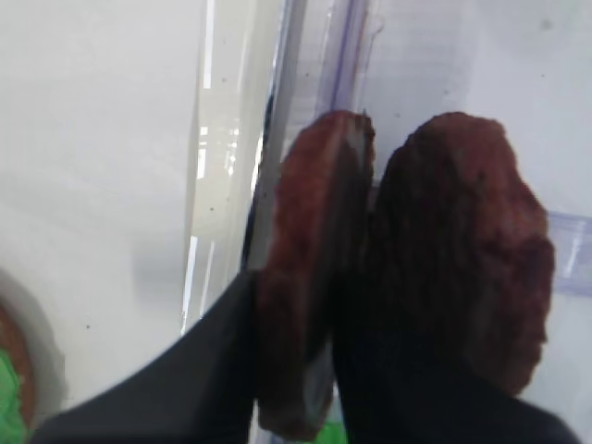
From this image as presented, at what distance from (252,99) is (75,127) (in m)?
0.063

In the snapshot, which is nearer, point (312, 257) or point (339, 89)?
point (312, 257)

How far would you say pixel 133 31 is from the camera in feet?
0.520

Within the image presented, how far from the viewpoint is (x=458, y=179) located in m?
0.104

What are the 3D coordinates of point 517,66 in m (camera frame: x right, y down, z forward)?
(0.085, -0.055, 0.177)

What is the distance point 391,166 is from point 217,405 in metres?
0.111

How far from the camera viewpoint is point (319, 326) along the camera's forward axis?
0.339 feet

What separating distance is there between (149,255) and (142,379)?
110 mm

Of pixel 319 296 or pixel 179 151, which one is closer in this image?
pixel 319 296

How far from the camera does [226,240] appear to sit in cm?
17.6

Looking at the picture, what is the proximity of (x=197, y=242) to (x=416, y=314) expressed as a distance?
0.090 metres

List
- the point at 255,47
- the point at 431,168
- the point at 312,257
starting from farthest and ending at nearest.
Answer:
the point at 255,47, the point at 431,168, the point at 312,257

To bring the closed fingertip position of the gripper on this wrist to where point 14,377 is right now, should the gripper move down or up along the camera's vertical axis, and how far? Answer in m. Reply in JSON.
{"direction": "down", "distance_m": 0.032}

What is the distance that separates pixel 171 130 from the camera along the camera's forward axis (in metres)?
0.166

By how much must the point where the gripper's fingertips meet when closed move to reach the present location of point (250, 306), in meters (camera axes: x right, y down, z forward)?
(-0.010, -0.004, -0.025)

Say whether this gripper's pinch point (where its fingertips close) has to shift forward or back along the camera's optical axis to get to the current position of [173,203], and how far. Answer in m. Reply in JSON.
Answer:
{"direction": "forward", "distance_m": 0.049}

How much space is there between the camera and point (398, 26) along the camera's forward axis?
0.557 ft

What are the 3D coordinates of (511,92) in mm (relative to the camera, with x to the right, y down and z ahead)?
(84, -46, 179)

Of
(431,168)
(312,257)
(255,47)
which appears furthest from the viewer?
(255,47)

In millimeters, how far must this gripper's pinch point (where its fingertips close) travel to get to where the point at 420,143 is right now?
57

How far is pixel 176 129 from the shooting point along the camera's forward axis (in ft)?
0.544

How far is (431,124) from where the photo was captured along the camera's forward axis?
0.417 feet

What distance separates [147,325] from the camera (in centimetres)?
17.9

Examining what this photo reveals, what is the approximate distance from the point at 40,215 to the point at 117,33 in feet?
0.233

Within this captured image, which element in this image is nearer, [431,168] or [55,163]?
[431,168]

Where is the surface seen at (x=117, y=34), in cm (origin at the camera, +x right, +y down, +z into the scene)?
(-6.3, -6.0, 15.8)

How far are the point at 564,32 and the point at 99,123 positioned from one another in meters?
0.179
